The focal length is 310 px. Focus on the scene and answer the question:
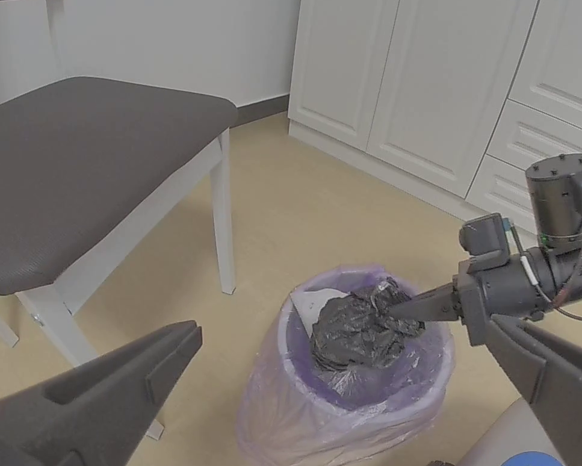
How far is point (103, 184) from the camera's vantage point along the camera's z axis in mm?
260

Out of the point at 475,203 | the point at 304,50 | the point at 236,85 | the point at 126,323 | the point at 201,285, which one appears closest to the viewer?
the point at 126,323

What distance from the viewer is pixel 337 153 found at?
1.21m

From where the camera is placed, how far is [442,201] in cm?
99.7

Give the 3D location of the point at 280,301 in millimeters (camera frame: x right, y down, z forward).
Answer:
(-24, 156, 715)

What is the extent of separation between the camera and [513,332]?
0.07 metres

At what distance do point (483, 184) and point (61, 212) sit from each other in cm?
101.9

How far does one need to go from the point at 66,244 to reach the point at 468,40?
967 mm

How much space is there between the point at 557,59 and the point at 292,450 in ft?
3.22

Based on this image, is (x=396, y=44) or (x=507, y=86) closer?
(x=507, y=86)

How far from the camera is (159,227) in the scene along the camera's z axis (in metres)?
0.85

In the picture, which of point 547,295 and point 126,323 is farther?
point 126,323

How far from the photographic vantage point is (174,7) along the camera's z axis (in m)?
0.84

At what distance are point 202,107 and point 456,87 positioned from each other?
2.463 ft

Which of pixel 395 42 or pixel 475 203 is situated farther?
pixel 475 203

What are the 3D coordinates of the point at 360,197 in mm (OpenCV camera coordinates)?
(235, -116, 1036)

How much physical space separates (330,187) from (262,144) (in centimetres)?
38.6

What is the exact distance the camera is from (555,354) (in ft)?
0.17

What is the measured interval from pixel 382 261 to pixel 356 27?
2.503ft

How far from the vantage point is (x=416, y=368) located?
15.04 inches

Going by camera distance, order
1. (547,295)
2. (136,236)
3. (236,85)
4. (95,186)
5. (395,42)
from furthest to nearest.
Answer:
1. (236,85)
2. (395,42)
3. (136,236)
4. (95,186)
5. (547,295)

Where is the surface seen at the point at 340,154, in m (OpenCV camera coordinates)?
(0.194, -0.310, 1.202)

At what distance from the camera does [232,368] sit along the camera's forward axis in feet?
1.94
